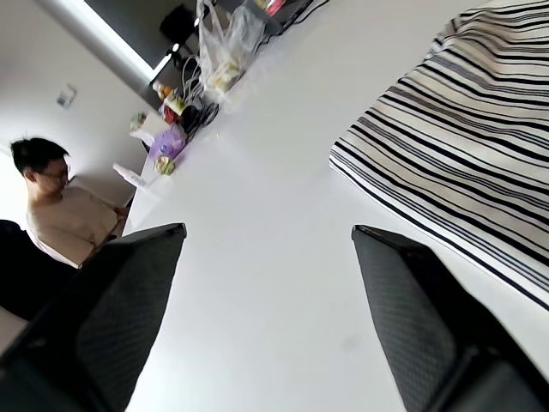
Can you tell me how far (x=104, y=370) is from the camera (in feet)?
0.18

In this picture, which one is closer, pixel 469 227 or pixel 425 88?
pixel 469 227

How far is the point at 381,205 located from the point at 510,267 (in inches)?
3.61

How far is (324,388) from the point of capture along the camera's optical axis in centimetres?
16.3

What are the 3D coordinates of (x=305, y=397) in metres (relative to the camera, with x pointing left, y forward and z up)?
(-0.019, 0.167, -0.114)

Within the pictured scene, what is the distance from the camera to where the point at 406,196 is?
0.19 meters

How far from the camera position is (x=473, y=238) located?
0.15m

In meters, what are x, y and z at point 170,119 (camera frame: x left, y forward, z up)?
(0.344, 0.847, 0.327)

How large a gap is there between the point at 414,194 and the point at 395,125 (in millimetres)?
82

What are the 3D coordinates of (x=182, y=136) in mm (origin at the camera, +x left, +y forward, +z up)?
(295, 818, 262)

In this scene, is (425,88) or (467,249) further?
(425,88)

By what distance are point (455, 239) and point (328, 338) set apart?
0.10 m

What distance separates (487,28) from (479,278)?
241 mm

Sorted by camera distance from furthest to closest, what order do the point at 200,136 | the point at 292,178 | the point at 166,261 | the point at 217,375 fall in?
1. the point at 200,136
2. the point at 292,178
3. the point at 217,375
4. the point at 166,261

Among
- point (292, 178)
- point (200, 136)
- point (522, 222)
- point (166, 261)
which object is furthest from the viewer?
point (200, 136)

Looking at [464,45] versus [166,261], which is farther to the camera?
[464,45]

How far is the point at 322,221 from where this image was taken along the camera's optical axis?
24.2cm

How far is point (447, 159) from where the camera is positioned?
18.7 cm

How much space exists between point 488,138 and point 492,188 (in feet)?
0.14

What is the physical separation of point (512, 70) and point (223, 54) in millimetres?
808

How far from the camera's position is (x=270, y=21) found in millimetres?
802

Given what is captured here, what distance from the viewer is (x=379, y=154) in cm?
22.5

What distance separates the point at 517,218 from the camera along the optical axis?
0.14 meters
